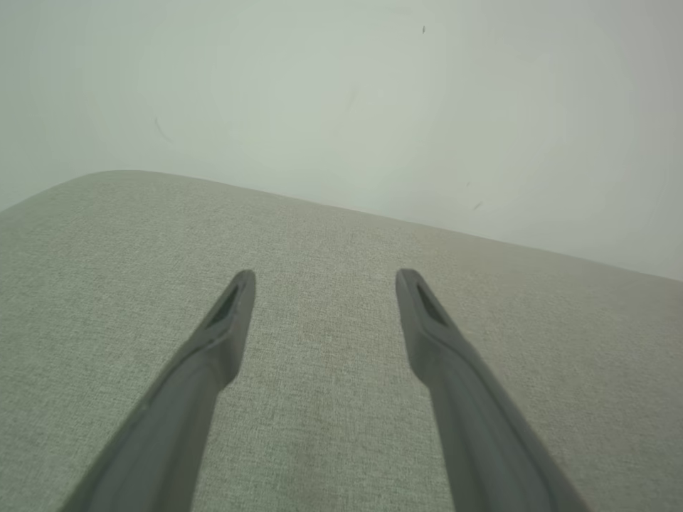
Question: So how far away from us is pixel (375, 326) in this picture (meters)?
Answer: 0.260 m

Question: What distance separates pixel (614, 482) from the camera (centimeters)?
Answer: 19.6 cm

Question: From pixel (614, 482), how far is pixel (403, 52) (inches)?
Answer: 22.1 in

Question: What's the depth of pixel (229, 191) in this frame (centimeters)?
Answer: 45.0 cm

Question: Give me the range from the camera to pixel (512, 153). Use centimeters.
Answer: 60.4 cm

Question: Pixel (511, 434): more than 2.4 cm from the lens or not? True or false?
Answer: True

